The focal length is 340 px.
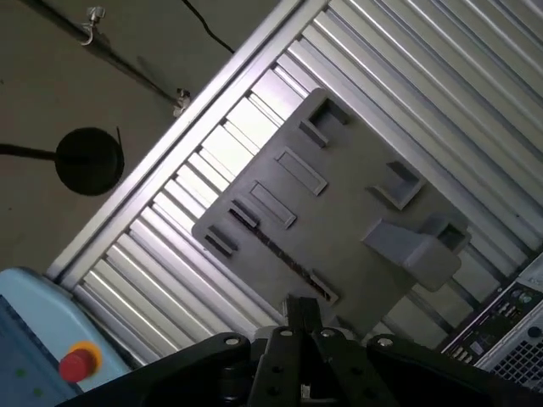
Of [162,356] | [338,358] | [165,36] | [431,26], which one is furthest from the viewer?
[165,36]

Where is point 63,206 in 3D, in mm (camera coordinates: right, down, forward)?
(-752, -2, 1197)

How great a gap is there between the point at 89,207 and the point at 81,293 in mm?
937

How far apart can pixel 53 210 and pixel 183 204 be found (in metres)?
1.09

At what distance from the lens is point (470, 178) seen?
351 mm

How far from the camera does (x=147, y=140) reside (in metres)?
1.17

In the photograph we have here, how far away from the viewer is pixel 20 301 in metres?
0.34

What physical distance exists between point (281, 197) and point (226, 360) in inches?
10.07

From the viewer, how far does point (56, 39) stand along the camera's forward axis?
1.15 metres

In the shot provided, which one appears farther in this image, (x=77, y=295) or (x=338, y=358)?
(x=77, y=295)

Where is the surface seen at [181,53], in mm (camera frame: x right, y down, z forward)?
(-308, -525, 1142)

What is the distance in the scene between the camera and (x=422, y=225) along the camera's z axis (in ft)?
1.14

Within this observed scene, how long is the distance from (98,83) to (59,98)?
0.495 ft

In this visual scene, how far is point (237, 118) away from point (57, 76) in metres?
1.14

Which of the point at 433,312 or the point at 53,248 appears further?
the point at 53,248

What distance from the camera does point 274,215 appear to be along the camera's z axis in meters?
0.34

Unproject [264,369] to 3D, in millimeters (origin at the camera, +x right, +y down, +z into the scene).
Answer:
(-2, 43, 89)

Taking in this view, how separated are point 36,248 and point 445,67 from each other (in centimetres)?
139.2

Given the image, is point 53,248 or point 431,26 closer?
point 431,26

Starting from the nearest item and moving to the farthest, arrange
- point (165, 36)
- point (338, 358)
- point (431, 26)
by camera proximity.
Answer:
point (338, 358) → point (431, 26) → point (165, 36)

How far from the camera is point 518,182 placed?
13.70 inches

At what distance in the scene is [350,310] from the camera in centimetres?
35.8

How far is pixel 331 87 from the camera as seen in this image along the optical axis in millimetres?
350
